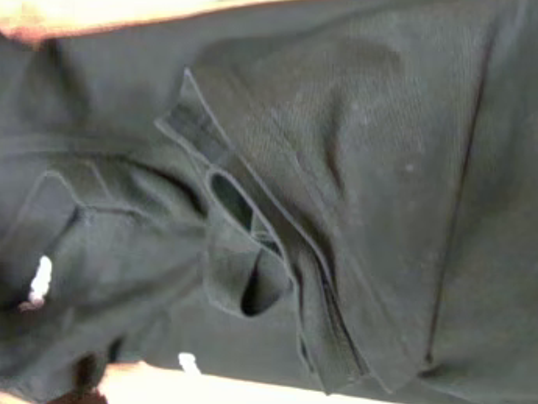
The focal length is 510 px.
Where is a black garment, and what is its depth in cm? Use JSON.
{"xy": [365, 164], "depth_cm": 23.4}
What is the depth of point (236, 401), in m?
0.325
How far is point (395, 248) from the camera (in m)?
0.239
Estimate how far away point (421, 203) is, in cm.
23.6
